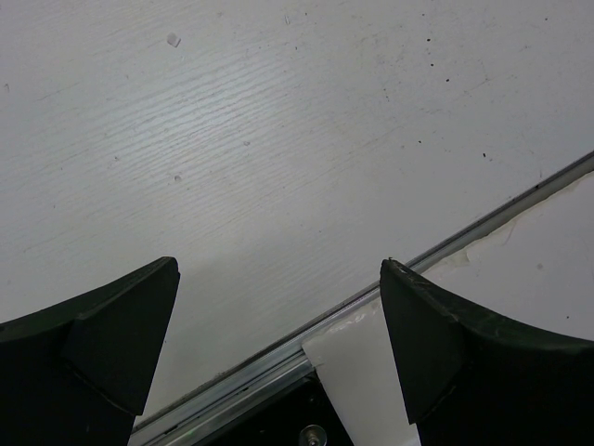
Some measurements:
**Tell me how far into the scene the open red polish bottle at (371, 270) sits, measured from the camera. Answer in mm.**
I can't find the open red polish bottle in this picture.

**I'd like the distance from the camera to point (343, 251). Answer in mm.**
It's roughly 265 millimetres from the lens.

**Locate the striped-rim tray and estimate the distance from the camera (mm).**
I can't spot any striped-rim tray.

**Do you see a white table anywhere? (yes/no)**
Yes.

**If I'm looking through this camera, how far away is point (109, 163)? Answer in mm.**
The camera is 243 millimetres from point (109, 163).

